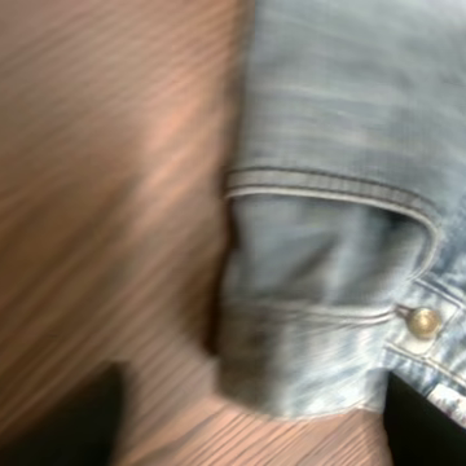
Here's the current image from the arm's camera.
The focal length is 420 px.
If a vertical line through the gripper splits the frame and I delete the piece holding the metal button near (423, 317), is it the right or left piece that gets deleted?
(1) right
(2) left
Answer: (1) right
Left or right: which direction should I push the metal button near (423, 317) to widen its gap from the photo's centre line?
(1) right
(2) left
Answer: (1) right
